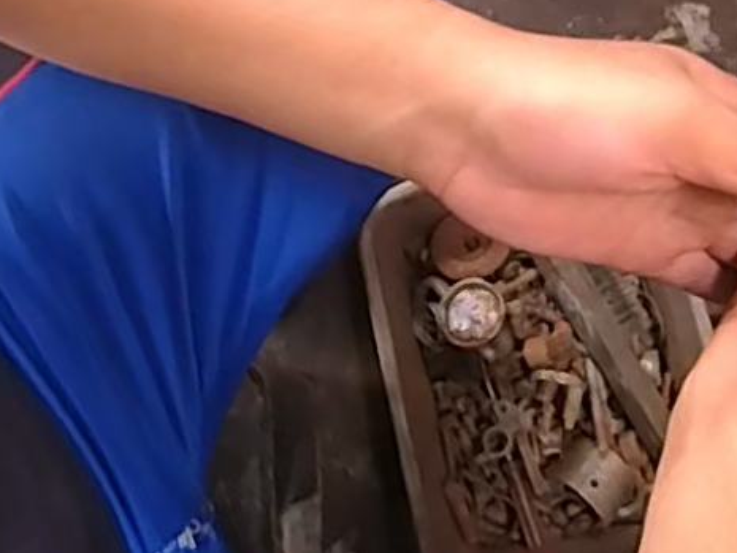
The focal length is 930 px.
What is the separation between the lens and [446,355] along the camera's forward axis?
0.829m

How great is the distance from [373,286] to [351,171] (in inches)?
11.56

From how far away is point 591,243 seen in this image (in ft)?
1.082

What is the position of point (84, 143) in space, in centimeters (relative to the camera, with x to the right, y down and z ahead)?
(-12.0, -5.9, 41.8)

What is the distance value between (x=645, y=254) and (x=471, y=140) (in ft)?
0.276

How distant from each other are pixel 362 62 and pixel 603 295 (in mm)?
501

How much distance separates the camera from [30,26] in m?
0.356

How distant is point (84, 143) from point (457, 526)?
0.479 m

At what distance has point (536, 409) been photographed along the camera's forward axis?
2.632ft

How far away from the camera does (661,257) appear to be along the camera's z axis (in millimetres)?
335

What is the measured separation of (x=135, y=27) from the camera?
0.334 m

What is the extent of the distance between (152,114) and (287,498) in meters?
0.394

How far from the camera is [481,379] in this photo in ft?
2.681

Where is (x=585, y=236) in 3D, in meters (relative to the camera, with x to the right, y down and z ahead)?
(0.078, -0.014, 0.327)

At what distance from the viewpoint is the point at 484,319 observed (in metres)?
0.777

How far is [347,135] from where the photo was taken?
12.95 inches

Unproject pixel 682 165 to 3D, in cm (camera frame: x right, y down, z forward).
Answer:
(9.8, -3.4, 27.9)

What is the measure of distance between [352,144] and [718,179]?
128mm
